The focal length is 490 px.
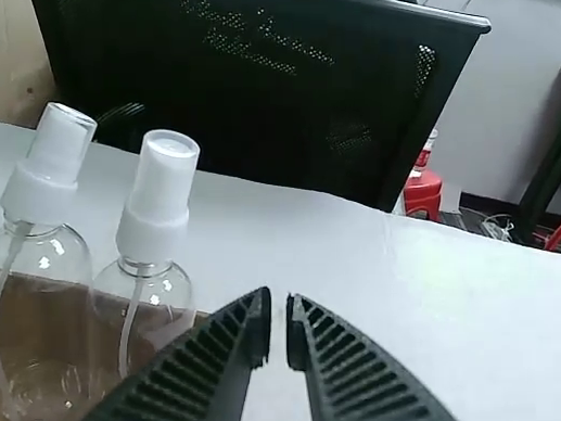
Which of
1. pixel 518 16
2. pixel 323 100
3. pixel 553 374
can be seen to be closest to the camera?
pixel 553 374

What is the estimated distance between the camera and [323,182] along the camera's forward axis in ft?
2.10

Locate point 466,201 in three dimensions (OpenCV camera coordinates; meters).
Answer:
(0.714, -0.036, 1.859)

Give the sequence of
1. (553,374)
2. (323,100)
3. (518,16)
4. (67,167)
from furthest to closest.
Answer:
1. (518,16)
2. (323,100)
3. (553,374)
4. (67,167)

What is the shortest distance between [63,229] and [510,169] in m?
1.83

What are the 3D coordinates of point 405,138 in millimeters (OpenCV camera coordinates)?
(146, -85, 572)

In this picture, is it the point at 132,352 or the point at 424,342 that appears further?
the point at 424,342

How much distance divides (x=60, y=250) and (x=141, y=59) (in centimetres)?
42.3

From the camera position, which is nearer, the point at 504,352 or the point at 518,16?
the point at 504,352

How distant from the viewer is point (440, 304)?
0.39 m

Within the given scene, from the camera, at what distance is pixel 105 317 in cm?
19.7

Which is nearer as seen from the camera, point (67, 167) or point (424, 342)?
point (67, 167)

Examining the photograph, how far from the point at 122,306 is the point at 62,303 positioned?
4.1 centimetres

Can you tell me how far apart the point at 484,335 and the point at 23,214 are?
31.8 centimetres

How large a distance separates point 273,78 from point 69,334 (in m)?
0.40

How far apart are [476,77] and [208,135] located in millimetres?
1341

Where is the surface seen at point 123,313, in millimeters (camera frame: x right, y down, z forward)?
(-61, 40, 194)

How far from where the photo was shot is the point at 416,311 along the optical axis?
0.37 metres

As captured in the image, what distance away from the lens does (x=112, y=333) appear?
20.0cm

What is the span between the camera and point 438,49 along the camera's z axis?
0.49m

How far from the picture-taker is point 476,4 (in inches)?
61.88

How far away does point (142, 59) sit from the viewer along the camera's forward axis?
1.905 ft

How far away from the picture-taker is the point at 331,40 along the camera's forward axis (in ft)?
1.68
